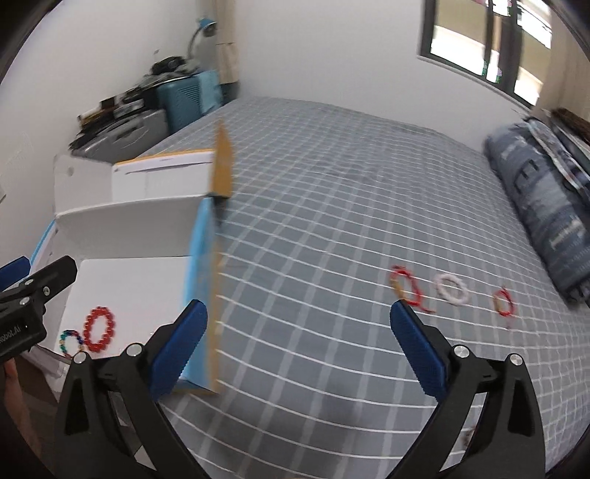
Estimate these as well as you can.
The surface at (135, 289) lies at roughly 29.6 cm from the camera.
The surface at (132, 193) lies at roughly 45.5 cm from the camera.
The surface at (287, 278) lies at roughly 34.9 cm from the camera.
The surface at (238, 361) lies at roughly 25.4 cm from the camera.
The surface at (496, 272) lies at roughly 38.3 cm from the camera.
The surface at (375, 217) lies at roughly 49.2 cm from the camera.
